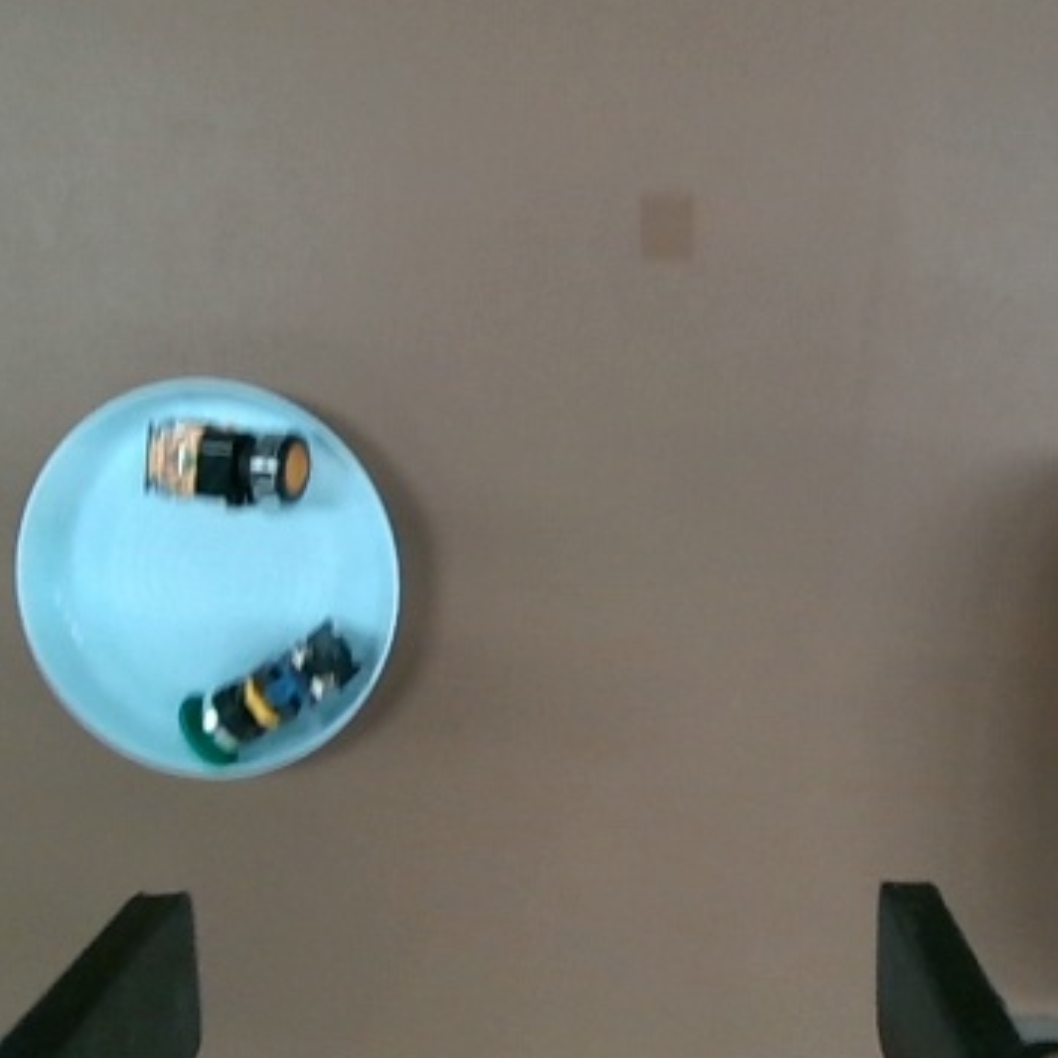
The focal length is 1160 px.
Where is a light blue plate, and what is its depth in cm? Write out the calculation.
Location: (153, 600)
Opposite edges: (207, 379), (207, 776)
Size in pixels = 776 - 379 = 397 px
True size ≈ 18.4 cm
Depth = focal length × true size / size in pixels = 1160 × 18.4 / 397 = 53.8 cm
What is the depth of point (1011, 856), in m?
0.532
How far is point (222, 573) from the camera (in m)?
0.552
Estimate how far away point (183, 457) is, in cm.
52.0
